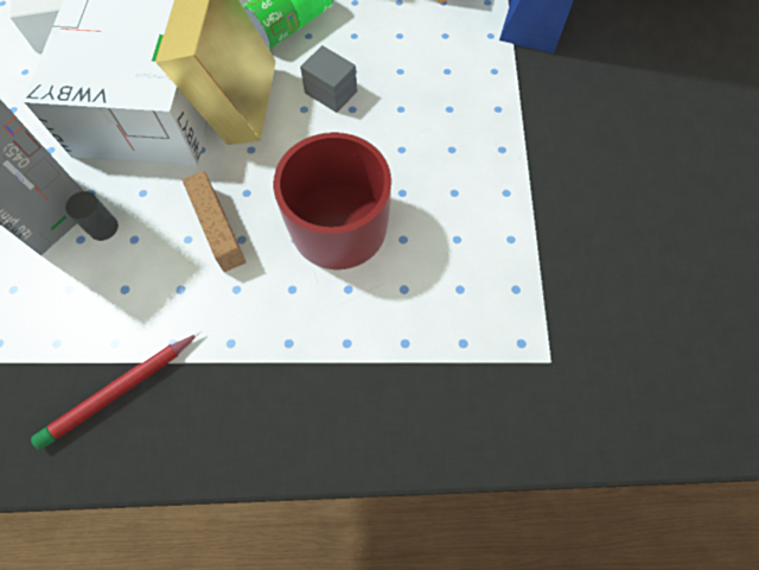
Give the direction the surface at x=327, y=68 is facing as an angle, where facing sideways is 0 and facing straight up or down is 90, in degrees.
Around 90 degrees
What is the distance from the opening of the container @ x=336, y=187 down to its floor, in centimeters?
Around 4.6 centimeters
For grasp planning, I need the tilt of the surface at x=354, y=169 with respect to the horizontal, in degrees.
Around 88 degrees
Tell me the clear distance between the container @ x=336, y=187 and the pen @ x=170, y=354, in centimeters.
Around 7.4 centimeters
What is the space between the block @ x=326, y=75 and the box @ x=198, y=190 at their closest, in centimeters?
Around 9.6 centimeters
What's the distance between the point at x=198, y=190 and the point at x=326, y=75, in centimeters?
Around 11.4 centimeters
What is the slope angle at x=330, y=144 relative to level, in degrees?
Around 89 degrees
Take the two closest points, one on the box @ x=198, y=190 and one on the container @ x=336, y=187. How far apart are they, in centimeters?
Around 3.0 centimeters
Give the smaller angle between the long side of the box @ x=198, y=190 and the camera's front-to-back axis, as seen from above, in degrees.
Around 26 degrees
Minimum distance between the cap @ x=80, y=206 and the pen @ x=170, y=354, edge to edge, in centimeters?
Around 8.6 centimeters
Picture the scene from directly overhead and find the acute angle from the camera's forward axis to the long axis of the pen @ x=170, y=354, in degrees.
Around 53 degrees
